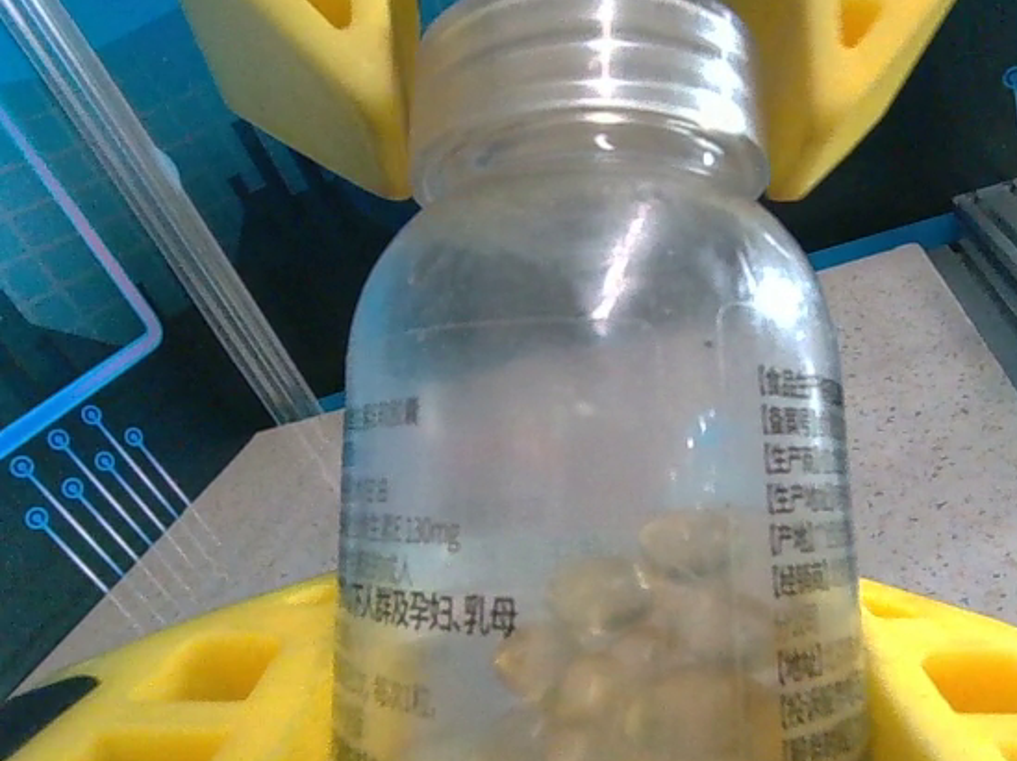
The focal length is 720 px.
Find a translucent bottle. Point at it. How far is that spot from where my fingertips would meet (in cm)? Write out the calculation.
Where the fingertips would meet: pixel (602, 611), depth ~ 9.3 cm
Translucent bottle: pixel (599, 569), depth ~ 5.0 cm
Ahead = object depth - fingertip depth = 5.0 - 9.3 = -4.3 cm
Right of the fingertips ~ -0.1 cm
Down from the fingertips ~ -1.9 cm
Total distance = sqrt(ahead**2 + right**2 + down**2) = sqrt((-4.3)**2 + (-0.1)**2 + (-1.9)**2) = 4.7 cm
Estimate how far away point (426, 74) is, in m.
0.07
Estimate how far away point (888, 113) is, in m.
0.60
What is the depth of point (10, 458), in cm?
56.6
